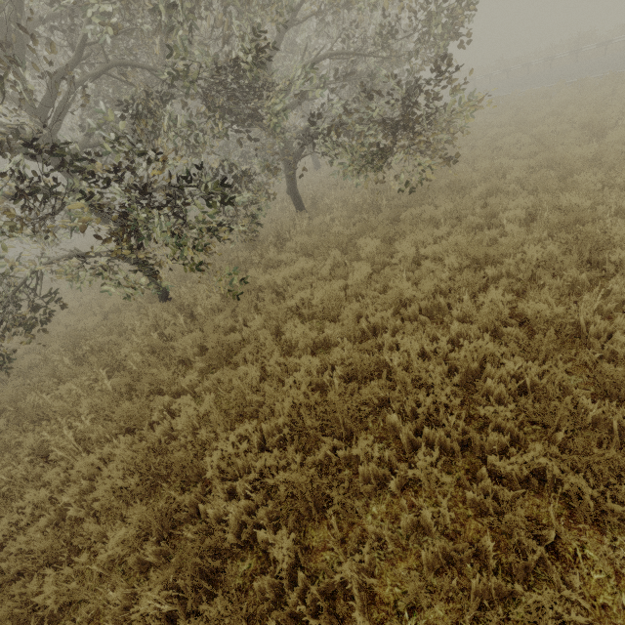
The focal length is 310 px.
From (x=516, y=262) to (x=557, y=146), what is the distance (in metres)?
6.44

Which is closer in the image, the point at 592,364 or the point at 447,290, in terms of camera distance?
the point at 592,364

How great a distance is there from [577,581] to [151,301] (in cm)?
1155

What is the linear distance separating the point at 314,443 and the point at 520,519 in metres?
2.45

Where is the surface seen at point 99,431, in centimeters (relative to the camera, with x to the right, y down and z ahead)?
(-375, 208, 549)

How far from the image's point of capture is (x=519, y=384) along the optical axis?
3822 mm

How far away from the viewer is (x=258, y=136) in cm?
1382

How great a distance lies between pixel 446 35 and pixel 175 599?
11.6 m

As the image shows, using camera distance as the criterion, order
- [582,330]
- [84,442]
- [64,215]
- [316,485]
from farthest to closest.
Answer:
[64,215], [84,442], [582,330], [316,485]

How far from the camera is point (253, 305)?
7.71m

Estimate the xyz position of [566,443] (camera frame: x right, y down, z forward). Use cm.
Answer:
(276, 143, 339)

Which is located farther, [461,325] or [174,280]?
[174,280]

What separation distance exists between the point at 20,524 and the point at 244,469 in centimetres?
330

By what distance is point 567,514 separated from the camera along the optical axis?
2920mm

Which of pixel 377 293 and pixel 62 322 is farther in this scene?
pixel 62 322

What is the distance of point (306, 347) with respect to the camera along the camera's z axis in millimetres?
5828

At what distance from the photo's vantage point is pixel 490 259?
5.99 metres

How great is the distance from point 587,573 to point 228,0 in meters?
10.4

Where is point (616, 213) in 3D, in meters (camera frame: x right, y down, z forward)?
(6.18, -2.01, 6.35)

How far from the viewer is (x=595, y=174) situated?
26.1 feet

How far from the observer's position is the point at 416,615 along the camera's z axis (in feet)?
8.84

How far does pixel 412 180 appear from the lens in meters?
8.11

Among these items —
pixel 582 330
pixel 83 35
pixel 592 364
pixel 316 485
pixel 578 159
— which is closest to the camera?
pixel 316 485
